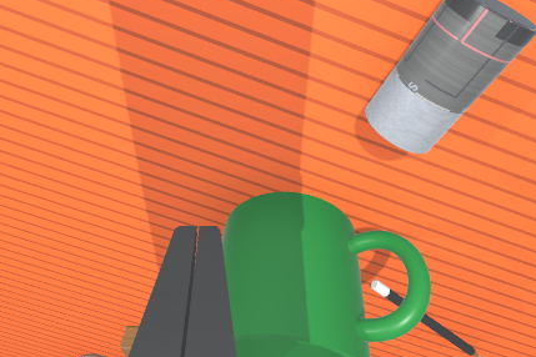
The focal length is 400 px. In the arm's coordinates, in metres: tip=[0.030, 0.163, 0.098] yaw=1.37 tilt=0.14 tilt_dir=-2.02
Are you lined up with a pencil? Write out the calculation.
Pencil: at (426, 320)
Where the gripper would land: (243, 61)
Error right in the picture: about 0.137 m
Error up in the picture: about -0.190 m
Picture right, in the arm's axes = (cos(yaw), sin(yaw)) = (cos(1.37), sin(1.37)) = (0.199, 0.980)
Picture up, in the arm's axes = (-sin(yaw), cos(yaw)) = (-0.980, 0.199)
Move = error right * picture right + error up * picture up = 0.137 * (0.199, 0.980) + (-0.190) * (-0.980, 0.199) = (0.213, 0.096) m
Goal = tip + move = (0.030, 0.163) + (0.213, 0.096) = (0.243, 0.259) m
Length of the move = sqrt(0.213^2 + 0.096^2) = 0.234 m
Lined up (within 0.02 m)? 0.234 >= 0.02, so no
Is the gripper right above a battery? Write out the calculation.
Battery: at (447, 68)
Where the gripper would land: (243, 61)
Error right in the picture: about 0.079 m
Error up in the picture: about 0.020 m
Picture right, in the arm's axes = (cos(yaw), sin(yaw)) = (cos(1.37), sin(1.37)) = (0.199, 0.980)
Picture up, in the arm's axes = (-sin(yaw), cos(yaw)) = (-0.980, 0.199)
Move = error right * picture right + error up * picture up = 0.079 * (0.199, 0.980) + 0.020 * (-0.980, 0.199) = (-0.004, 0.081) m
Goal = tip + move = (0.030, 0.163) + (-0.004, 0.081) = (0.026, 0.244) m
Length of the move = sqrt((-0.004)^2 + 0.081^2) = 0.081 m
Lined up (within 0.02 m)? 0.081 >= 0.02, so no
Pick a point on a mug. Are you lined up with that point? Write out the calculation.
Mug: at (310, 302)
Where the gripper would land: (243, 61)
Error right in the picture: about 0.041 m
Error up in the picture: about -0.083 m
Picture right, in the arm's axes = (cos(yaw), sin(yaw)) = (cos(1.37), sin(1.37)) = (0.199, 0.980)
Picture up, in the arm's axes = (-sin(yaw), cos(yaw)) = (-0.980, 0.199)
Move = error right * picture right + error up * picture up = 0.041 * (0.199, 0.980) + (-0.083) * (-0.980, 0.199) = (0.089, 0.024) m
Goal = tip + move = (0.030, 0.163) + (0.089, 0.024) = (0.119, 0.187) m
Length of the move = sqrt(0.089^2 + 0.024^2) = 0.092 m
Lined up (within 0.02 m)? 0.092 >= 0.02, so no
